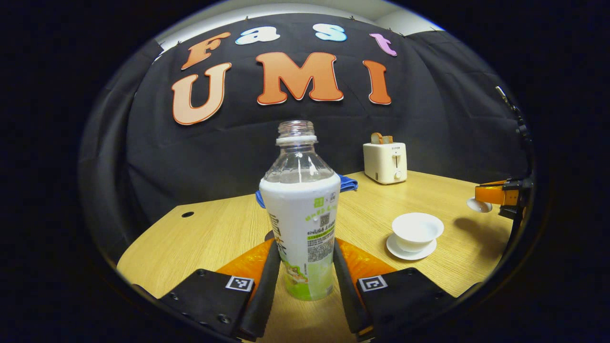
- Give me the depth of the spot at pixel (x=268, y=192). No need to be exact. Use a full sentence.
- The spot at pixel (x=268, y=192) sits 10 centimeters from the camera.
- Give me the depth of the teacup @ (x=417, y=230). No need to be exact. Use a full sentence.
- The teacup @ (x=417, y=230) sits 19 centimeters from the camera.
- Give me the depth of the spot at pixel (x=297, y=135). No need to be exact. Use a full sentence.
- The spot at pixel (x=297, y=135) sits 10 centimeters from the camera.
- Give me the depth of the spot at pixel (x=259, y=237). No need to be exact. Use a full sentence.
- The spot at pixel (x=259, y=237) sits 31 centimeters from the camera.
- Give me the depth of the spot at pixel (x=355, y=66). No need to be exact. Use a full sentence.
- The spot at pixel (x=355, y=66) sits 61 centimeters from the camera.
- Give me the depth of the spot at pixel (x=420, y=150). No need to be exact. Use a full sentence.
- The spot at pixel (x=420, y=150) sits 81 centimeters from the camera.
- depth of the spot at pixel (x=373, y=246)
No need to be exact. Use a full sentence.
- The camera is separated from the spot at pixel (x=373, y=246) by 24 centimeters.
- Please tell me the depth of the spot at pixel (x=298, y=225) as seen from the camera. No need to be exact. Use a full sentence.
- From the look of it, the spot at pixel (x=298, y=225) is 10 centimeters from the camera.
